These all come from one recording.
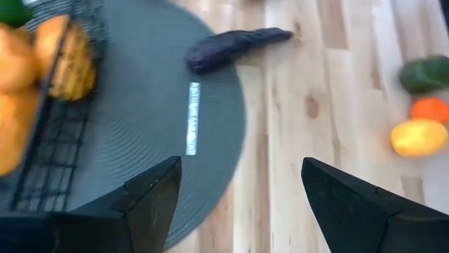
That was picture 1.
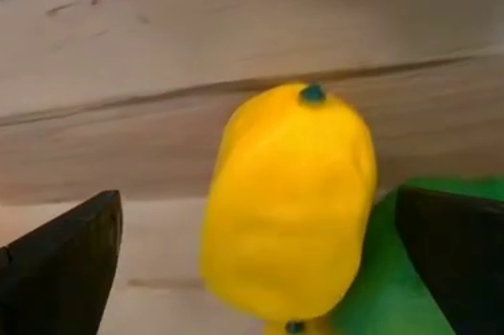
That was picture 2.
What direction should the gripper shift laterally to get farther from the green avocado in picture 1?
Left.
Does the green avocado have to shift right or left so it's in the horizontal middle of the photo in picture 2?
Left.
